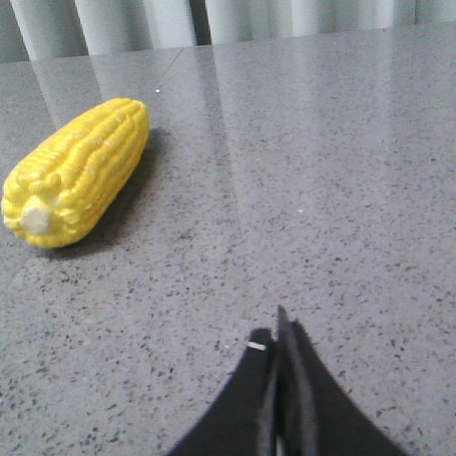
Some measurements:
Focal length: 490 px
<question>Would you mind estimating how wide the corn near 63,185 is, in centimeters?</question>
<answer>Just about 4.7 cm.</answer>
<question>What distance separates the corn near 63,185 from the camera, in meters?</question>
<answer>That's 0.248 m.</answer>
